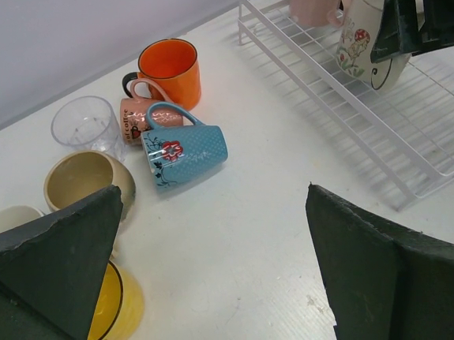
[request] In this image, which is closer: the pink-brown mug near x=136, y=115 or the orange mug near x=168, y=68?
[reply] The pink-brown mug
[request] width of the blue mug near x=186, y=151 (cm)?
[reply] 10 cm
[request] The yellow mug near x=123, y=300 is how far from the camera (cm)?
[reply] 29 cm
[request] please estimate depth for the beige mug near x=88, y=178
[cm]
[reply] 40 cm
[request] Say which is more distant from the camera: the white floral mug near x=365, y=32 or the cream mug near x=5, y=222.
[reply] The white floral mug
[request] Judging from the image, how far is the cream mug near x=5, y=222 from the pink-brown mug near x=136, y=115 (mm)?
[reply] 201 mm
